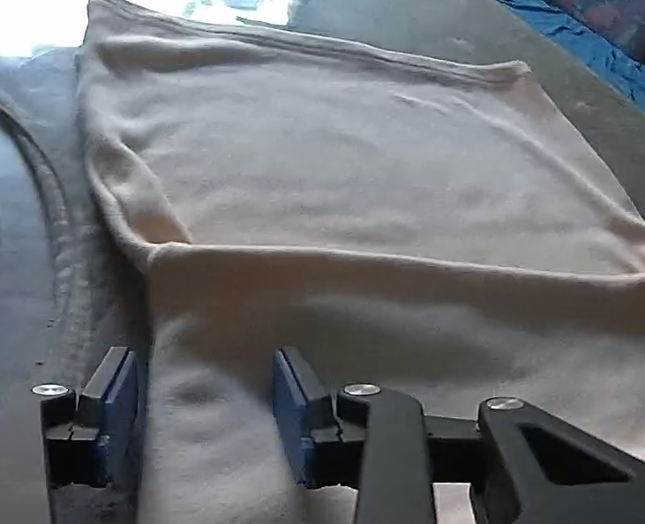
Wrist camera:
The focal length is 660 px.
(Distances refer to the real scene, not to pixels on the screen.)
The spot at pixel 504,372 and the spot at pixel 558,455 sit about 0.119 metres from each other.
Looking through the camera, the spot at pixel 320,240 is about 0.240 metres away.
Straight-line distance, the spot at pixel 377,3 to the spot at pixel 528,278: 0.316 metres.
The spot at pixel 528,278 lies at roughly 0.233 metres from the camera.
